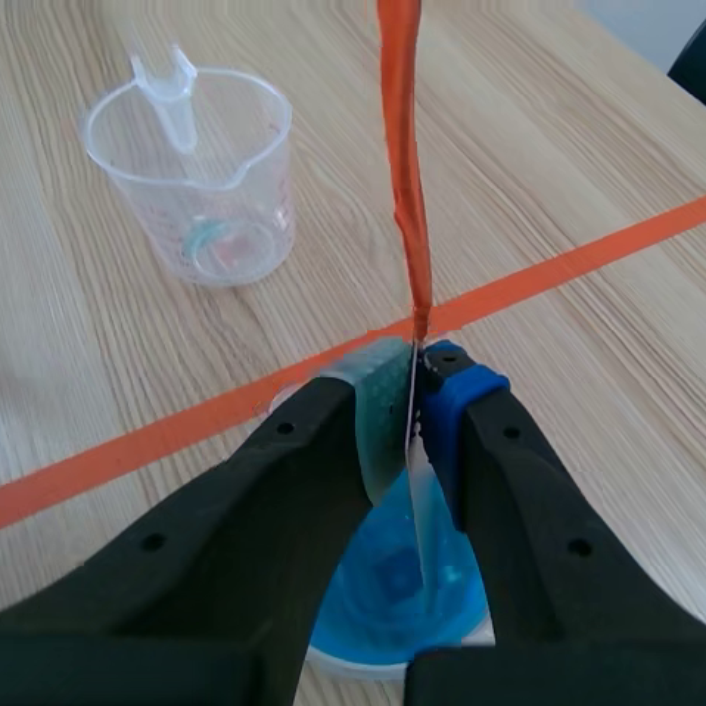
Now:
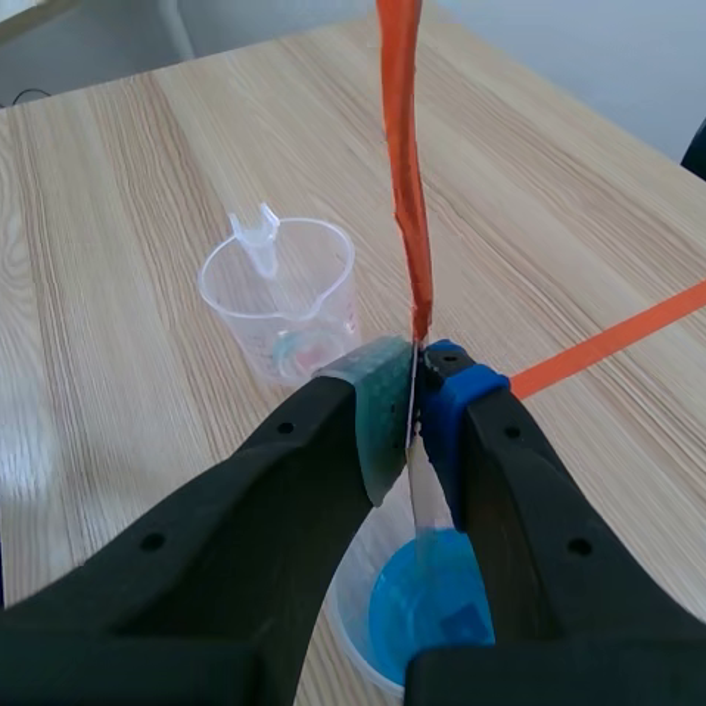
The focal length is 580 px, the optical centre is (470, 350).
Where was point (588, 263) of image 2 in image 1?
[563, 171]
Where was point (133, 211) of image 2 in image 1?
[9, 55]
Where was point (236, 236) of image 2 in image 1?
[138, 83]
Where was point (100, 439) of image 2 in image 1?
out of view
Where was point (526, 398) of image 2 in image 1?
[487, 315]
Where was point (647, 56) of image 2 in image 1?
out of view
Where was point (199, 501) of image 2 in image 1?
on the gripper
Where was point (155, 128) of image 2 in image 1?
out of view
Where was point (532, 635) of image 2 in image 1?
on the gripper
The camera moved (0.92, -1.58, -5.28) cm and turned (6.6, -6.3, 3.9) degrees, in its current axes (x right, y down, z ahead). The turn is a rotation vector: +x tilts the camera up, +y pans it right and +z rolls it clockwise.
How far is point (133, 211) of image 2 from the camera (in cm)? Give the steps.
Same point in image 1: (9, 55)
Lens distortion: too large to triangulate
Depth by eye ≈ 53.7 cm
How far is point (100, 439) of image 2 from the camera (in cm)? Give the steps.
Same point in image 1: out of view, so can't triangulate
Depth by eye ≈ 37.7 cm
